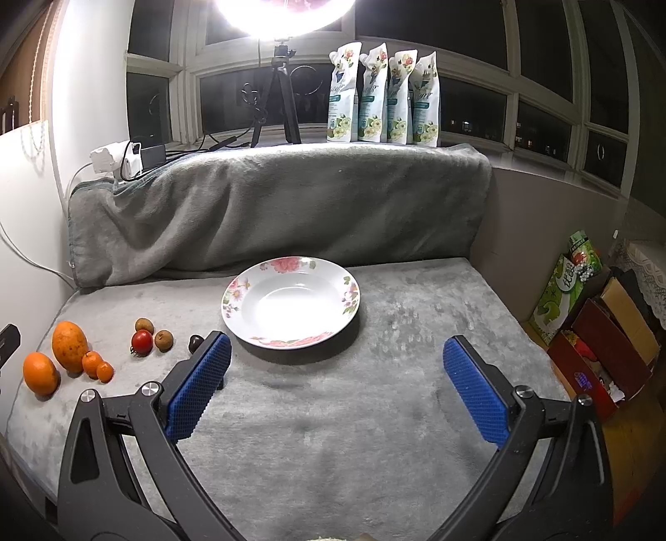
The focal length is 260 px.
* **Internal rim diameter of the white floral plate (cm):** 16.4
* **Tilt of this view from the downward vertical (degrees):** 56
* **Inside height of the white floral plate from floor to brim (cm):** 2.6
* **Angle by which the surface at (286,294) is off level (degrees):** 8
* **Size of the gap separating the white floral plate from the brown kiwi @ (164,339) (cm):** 7.8
